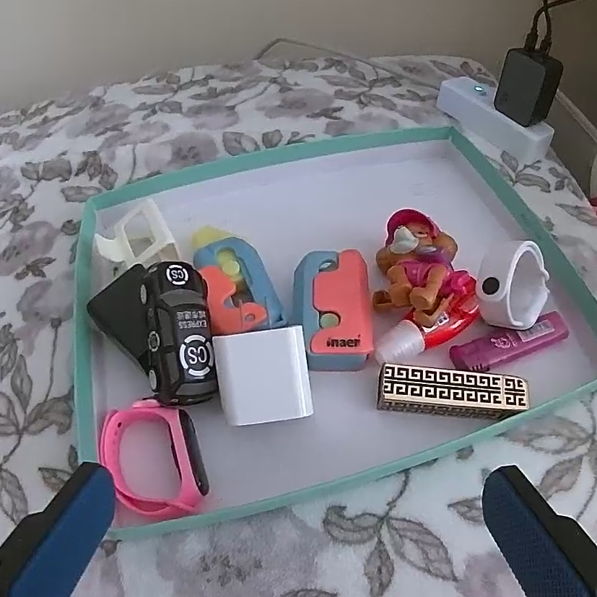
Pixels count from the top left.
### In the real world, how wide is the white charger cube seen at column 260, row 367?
0.040m

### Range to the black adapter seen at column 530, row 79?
0.289m

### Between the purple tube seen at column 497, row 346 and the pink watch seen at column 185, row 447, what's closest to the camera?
the pink watch

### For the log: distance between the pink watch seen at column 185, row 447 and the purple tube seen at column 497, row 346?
0.171m

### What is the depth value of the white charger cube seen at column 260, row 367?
0.198m

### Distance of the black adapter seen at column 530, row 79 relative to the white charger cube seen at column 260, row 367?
0.325m

